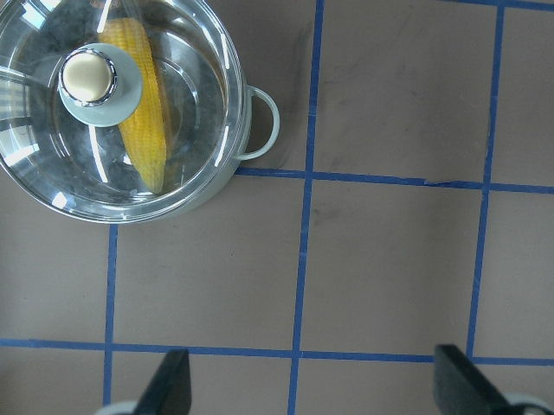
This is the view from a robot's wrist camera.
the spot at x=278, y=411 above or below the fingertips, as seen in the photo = below
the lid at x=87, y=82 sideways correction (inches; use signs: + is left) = 6.2
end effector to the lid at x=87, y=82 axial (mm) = 159
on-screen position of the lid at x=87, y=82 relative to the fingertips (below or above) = above
